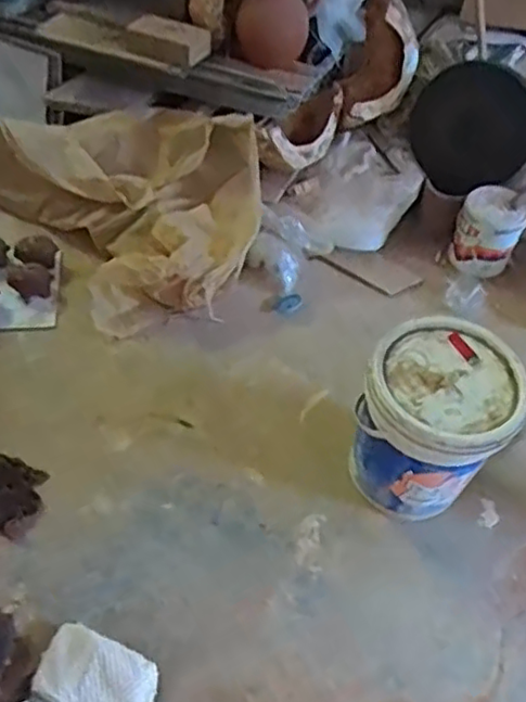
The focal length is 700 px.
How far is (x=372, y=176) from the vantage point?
194.4 cm

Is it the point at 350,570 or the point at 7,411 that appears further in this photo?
the point at 7,411

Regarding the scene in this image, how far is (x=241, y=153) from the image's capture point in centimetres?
181.9

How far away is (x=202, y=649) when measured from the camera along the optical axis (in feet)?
4.317

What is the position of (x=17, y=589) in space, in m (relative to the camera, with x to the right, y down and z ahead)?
(-0.495, 0.481, 1.373)

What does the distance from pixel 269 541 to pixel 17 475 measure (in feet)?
1.827

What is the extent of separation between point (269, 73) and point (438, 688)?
57.48 inches

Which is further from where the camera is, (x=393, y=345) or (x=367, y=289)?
(x=367, y=289)

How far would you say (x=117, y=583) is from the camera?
1.373m

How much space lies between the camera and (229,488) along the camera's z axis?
4.955 ft

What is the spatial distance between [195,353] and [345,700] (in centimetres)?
86.3

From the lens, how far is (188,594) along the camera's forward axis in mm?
1373

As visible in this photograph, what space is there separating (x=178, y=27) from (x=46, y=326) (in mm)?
763

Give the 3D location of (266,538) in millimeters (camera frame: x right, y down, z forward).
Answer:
(7, 410, 1504)

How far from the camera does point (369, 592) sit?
140.0 cm

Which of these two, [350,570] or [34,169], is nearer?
[350,570]

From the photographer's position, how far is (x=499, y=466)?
1.607m

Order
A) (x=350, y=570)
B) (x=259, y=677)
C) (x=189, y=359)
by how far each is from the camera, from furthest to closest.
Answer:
(x=189, y=359) → (x=350, y=570) → (x=259, y=677)

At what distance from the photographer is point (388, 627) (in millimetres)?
1361

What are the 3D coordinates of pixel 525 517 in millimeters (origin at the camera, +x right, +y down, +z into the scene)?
(578, 366, 1532)

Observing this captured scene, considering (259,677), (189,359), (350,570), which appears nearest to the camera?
(259,677)

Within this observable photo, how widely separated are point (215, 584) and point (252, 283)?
0.783 metres

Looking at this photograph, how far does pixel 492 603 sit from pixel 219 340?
0.872 metres
